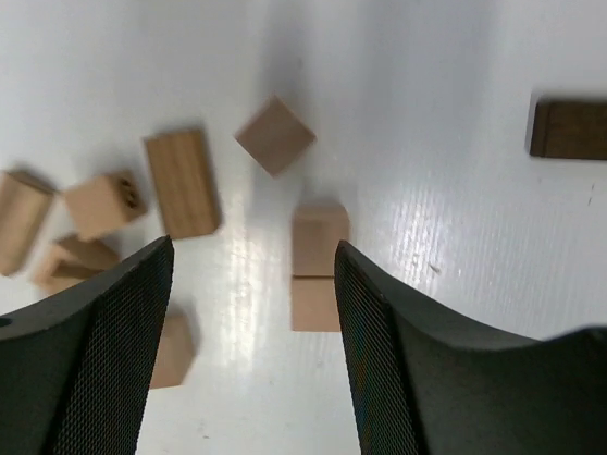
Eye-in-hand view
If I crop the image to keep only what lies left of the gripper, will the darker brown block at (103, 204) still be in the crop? yes
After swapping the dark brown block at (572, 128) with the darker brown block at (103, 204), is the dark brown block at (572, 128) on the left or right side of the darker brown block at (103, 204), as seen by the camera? left
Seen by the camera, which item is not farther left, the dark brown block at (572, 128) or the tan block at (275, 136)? the dark brown block
